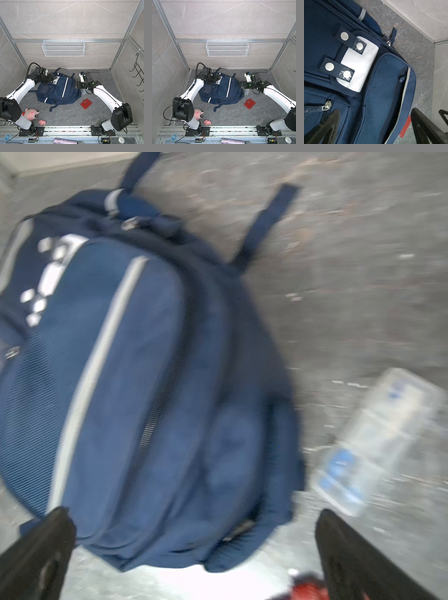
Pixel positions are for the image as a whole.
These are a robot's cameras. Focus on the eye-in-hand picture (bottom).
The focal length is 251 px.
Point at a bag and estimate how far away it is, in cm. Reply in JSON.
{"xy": [130, 369], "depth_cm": 19.0}
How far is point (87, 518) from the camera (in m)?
0.19
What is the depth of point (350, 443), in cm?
23.2
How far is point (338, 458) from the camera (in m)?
0.23
